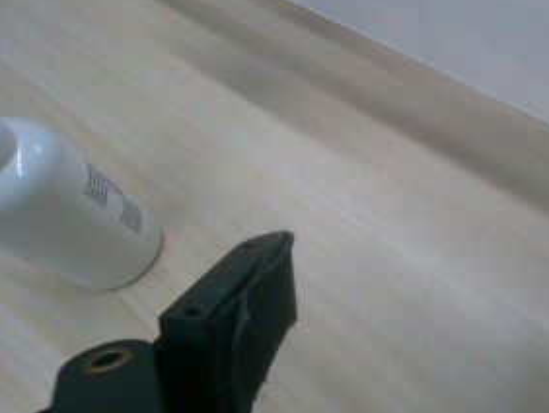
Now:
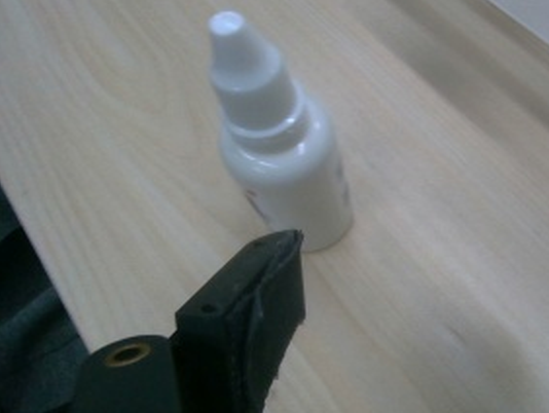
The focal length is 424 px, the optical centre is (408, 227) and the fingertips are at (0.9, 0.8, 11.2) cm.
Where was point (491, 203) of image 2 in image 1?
[309, 198]
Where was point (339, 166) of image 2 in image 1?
[90, 187]
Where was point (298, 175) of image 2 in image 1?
[17, 200]
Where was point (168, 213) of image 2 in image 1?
out of view
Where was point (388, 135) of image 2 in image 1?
[199, 152]
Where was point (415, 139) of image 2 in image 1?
[227, 150]
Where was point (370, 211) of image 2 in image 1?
[182, 232]
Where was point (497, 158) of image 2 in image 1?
[313, 153]
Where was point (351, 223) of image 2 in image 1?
[160, 248]
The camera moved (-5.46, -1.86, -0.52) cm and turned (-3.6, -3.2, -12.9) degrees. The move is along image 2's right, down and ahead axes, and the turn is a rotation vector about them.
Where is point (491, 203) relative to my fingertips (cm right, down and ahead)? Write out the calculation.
In image 1: (309, 198)
Lens distortion: small
Corrected for the turn = (309, 198) rotated by (3.6, 3.2, 12.9) degrees = (345, 153)
Shift in x = 345 - 491 = -146 px
Pixels from centre = 345 - 408 = -63 px
Depth = (focal length · move right - pixels from centre · move ahead) / shift = (424 · (-5.46) - (-63) · (-0.52)) / (-146) = (-2315.04 - 32.76) / (-146) = -2347.8 / (-146) = 16.1 cm
Right of the camera = (x - centre x) · depth / focal length = (491 - 408) · 16.1 / 424 = 3.2 cm
Down from the camera = (y - centre y) · depth / focal length = (203 - 227) · 16.1 / 424 = -0.9 cm
From the fingertips = (right, down, depth) - fingertips = (3.2, -0.9, 16.1) - (0.9, 0.8, 11.2) = (2.3, -1.7, 4.9) cm
Would closing now pinch that exact spot? no
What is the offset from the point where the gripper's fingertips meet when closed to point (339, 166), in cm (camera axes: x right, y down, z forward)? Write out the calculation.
In image 1: (90, 187)
Lens distortion: small
Corrected for the turn = (90, 187) rotated by (3.6, 3.2, 12.9) degrees = (141, 96)
Shift in x = 141 - 339 = -198 px
Pixels from centre = 141 - 408 = -267 px
Depth = (focal length · move right - pixels from centre · move ahead) / shift = (424 · (-5.46) - (-267) · (-0.52)) / (-198) = (-2315.04 - 138.84) / (-198) = -2453.88 / (-198) = 12.4 cm
Right of the camera = (x - centre x) · depth / focal length = (339 - 408) · 12.4 / 424 = -2.0 cm
Down from the camera = (y - centre y) · depth / focal length = (166 - 227) · 12.4 / 424 = -1.8 cm
From the fingertips = (right, down, depth) - fingertips = (-2.0, -1.8, 12.4) - (0.9, 0.8, 11.2) = (-2.9, -2.6, 1.2) cm
Would closing now pinch that exact spot? no
